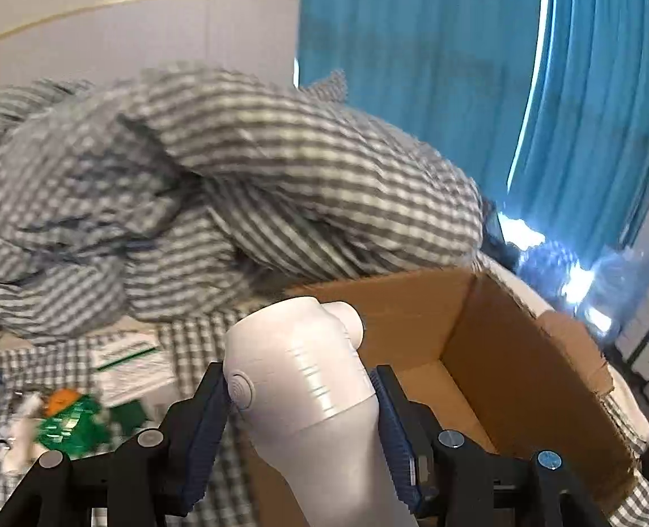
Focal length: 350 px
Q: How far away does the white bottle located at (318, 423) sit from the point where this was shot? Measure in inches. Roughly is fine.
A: The scene depth at the white bottle located at (318, 423) is 3 in.
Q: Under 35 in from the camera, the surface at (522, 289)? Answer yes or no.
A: Yes
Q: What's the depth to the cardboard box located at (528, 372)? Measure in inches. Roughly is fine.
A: Relative to the camera, the cardboard box located at (528, 372) sits at a depth of 12 in.
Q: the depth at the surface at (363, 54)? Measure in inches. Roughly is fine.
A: The z-distance from the camera to the surface at (363, 54) is 51 in.
